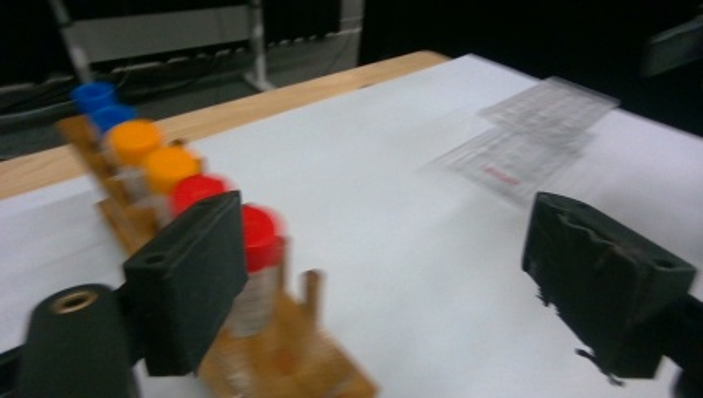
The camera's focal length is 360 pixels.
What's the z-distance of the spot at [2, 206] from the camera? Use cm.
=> Around 28.4 centimetres.
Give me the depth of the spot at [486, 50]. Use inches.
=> Close to 47.4 inches.
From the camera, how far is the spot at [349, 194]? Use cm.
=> I'd say 33.8 centimetres.
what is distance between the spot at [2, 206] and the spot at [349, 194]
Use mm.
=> It comes to 280 millimetres.
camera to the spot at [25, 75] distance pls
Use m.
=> The spot at [25, 75] sits about 1.643 metres away.
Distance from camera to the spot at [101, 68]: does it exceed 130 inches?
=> no
